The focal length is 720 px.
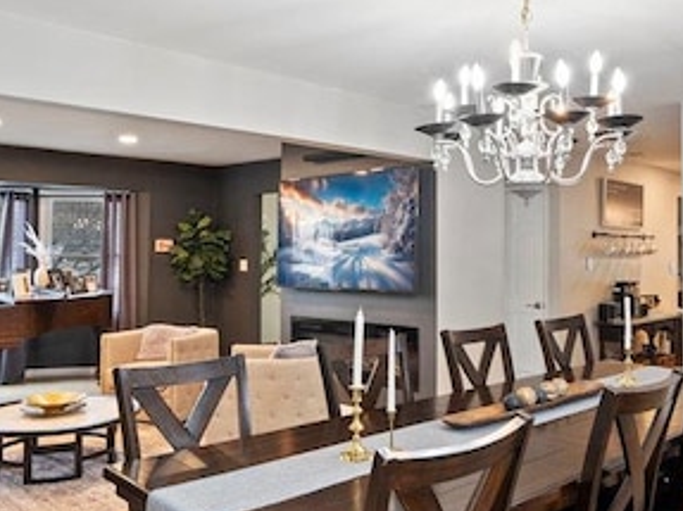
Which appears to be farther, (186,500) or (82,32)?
(82,32)

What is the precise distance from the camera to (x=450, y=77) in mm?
4259

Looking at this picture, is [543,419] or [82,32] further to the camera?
[82,32]

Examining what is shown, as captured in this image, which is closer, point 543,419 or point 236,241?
point 543,419

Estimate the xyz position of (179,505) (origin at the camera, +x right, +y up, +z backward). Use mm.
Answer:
(-405, -634, -1887)

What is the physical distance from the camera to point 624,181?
7332mm

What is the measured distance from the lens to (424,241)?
5.39 meters

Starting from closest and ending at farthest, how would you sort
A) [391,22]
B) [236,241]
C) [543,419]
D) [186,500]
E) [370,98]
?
[186,500] < [543,419] < [391,22] < [370,98] < [236,241]

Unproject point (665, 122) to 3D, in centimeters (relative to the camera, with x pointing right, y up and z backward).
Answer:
(257, 106, -548)

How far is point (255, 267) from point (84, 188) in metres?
2.06

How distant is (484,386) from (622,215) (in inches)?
179

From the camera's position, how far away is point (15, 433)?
14.2 ft

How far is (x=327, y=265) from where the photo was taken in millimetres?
5985

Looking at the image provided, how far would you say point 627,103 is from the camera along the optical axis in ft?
15.8

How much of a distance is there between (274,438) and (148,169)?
21.1ft

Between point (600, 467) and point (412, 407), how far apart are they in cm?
119

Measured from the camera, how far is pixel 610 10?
3.00 metres

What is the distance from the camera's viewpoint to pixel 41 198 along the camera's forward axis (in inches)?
337

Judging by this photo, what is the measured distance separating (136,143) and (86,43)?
12.1ft

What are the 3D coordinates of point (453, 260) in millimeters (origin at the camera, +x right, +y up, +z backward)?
(874, -34, -5492)

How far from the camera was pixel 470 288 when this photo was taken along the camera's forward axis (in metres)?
5.61

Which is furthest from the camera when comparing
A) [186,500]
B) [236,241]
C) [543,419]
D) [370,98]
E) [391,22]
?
[236,241]

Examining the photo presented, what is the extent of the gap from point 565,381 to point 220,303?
5.99 m
